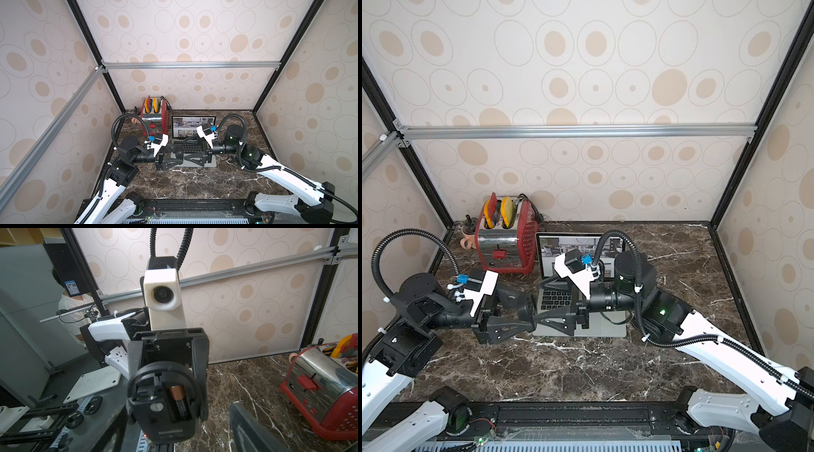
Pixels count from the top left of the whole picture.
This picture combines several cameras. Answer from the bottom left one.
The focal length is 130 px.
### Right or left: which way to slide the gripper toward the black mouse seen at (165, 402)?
Left.

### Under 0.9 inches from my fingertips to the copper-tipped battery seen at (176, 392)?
Yep.

